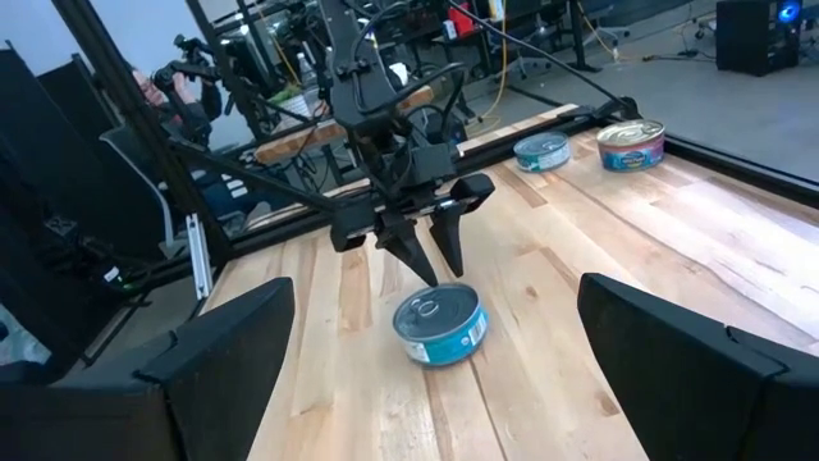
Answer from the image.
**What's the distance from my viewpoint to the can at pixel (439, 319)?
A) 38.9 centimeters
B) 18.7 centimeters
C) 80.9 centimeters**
A) 38.9 centimeters

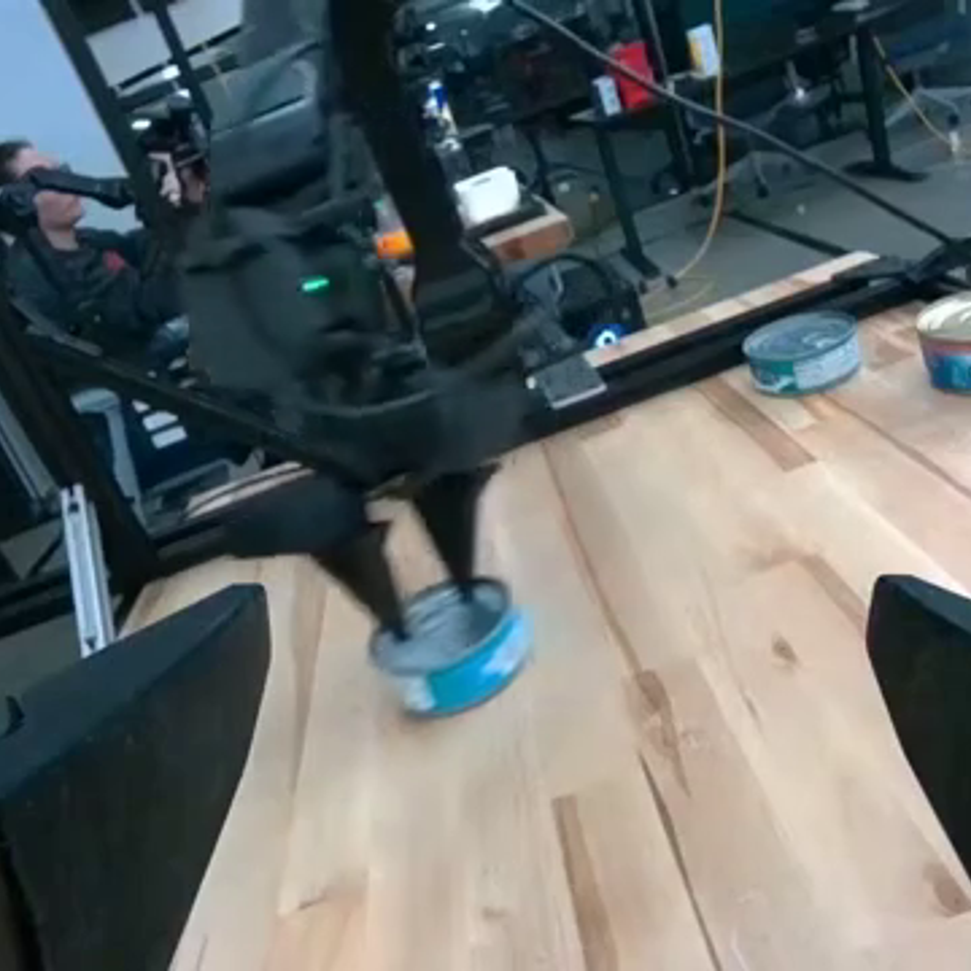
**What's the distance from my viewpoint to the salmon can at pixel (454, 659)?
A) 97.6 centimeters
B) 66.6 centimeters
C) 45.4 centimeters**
C) 45.4 centimeters

